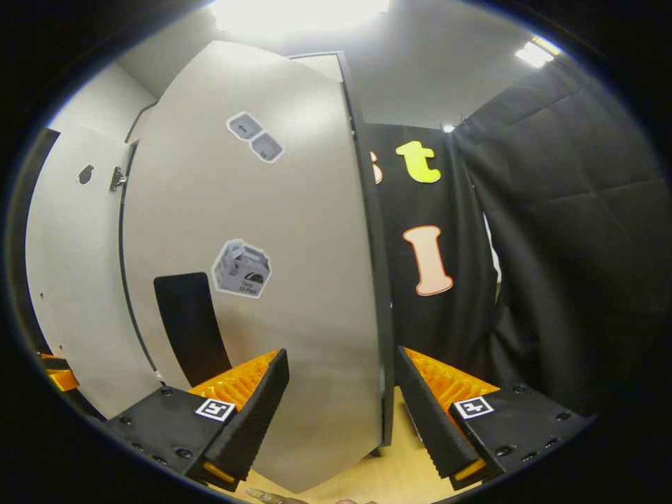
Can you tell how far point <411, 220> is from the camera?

87.4 cm

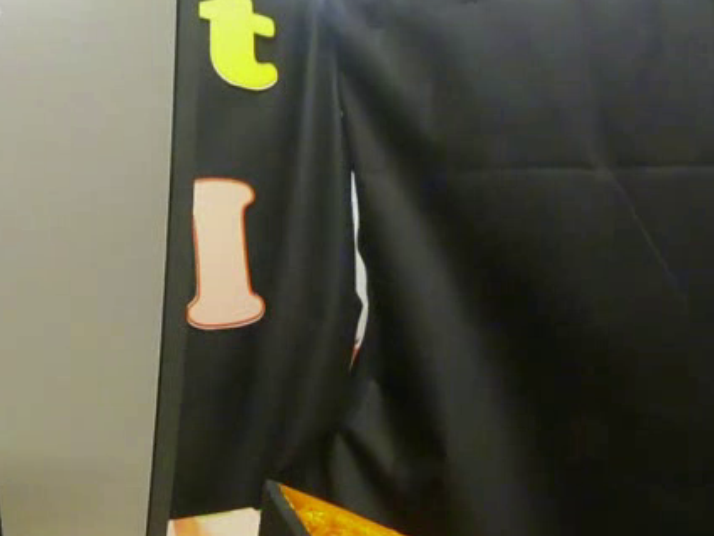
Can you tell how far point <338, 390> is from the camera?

113.4 cm

